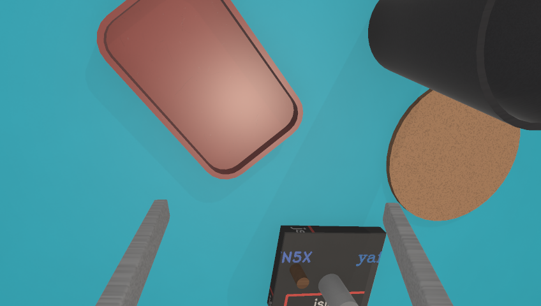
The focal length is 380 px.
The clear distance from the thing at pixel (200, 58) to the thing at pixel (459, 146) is 3 inches.
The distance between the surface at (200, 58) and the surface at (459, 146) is 7 inches.
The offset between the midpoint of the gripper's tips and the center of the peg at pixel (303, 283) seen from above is 3 inches.
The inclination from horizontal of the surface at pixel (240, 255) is 0 degrees.
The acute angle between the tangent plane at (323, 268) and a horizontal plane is 0 degrees.
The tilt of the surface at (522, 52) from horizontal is 83 degrees.
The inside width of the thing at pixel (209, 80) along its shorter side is 2 inches.
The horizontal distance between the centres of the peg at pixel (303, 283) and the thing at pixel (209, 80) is 5 inches.
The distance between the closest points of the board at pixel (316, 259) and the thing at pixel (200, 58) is 2 inches.
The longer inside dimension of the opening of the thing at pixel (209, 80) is 4 inches.
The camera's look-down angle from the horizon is 67 degrees.
